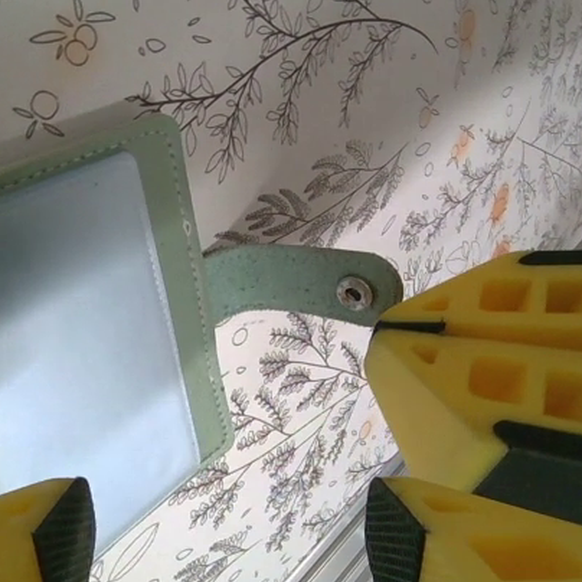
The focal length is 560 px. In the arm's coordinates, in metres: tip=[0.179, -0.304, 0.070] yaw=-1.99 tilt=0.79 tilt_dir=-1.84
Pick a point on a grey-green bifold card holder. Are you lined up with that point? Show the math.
Grey-green bifold card holder: pixel (7, 329)
Where the gripper would land if it went straight down: (72, 398)
Gap right in the image ≈ -0.012 m
Gap up in the image ≈ 0.021 m
Image right, in the arm's axes = (cos(yaw), sin(yaw)) = (cos(-1.99), sin(-1.99)) = (-0.407, -0.913)
Image up, in the arm's axes = (-sin(yaw), cos(yaw)) = (0.913, -0.407)
Move = gap right × image right + gap up × image up = -0.012 × (-0.407, -0.913) + 0.021 × (0.913, -0.407) = (0.024, 0.002) m
Target = tip + move = (0.179, -0.304) + (0.024, 0.002) = (0.203, -0.302) m
Length of the move = √(0.024² + 0.002²) = 0.024 m
Lined up (within 0.02 m)? 0.024 ≥ 0.02, so no
